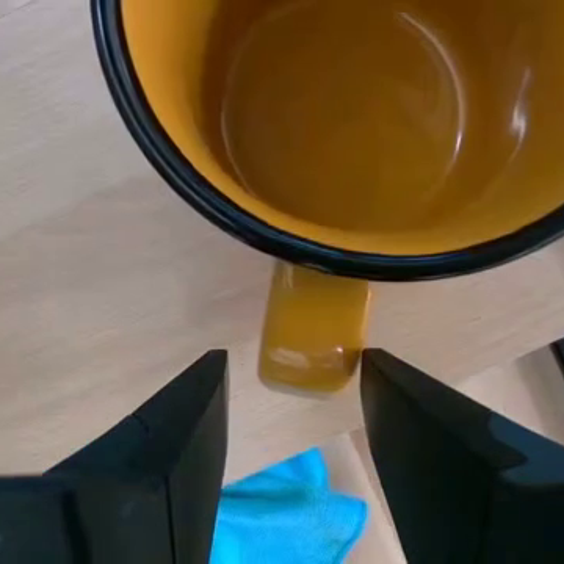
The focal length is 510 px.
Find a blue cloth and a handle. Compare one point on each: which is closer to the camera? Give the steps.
Blue cloth: at (285, 522), depth ≈ 29.9 cm
Handle: at (317, 303), depth ≈ 11.2 cm
Comparison: 11.2 < 29.9
Closer: handle
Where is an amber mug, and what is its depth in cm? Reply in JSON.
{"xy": [397, 135], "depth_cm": 15.3}
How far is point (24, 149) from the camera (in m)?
0.192
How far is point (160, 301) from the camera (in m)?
0.192
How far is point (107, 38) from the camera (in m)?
0.088
